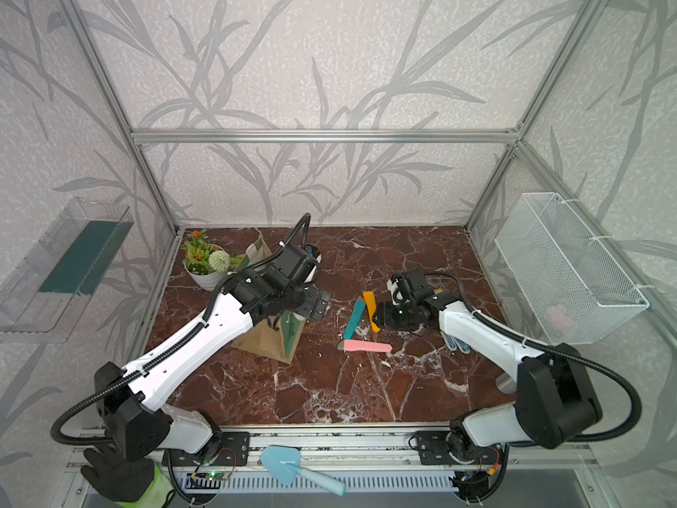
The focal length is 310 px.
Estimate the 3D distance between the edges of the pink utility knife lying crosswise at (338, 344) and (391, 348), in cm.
15.4
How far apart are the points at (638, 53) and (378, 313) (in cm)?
77.3
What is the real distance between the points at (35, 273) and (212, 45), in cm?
67.5
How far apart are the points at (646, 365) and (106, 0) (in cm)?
140.9
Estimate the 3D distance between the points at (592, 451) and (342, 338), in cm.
64.8
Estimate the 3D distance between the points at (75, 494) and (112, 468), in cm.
8.5
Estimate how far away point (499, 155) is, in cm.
103.7
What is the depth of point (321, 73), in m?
0.84
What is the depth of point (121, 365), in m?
0.94
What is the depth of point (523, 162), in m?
0.94
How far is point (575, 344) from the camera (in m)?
0.72
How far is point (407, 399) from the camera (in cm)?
82.4
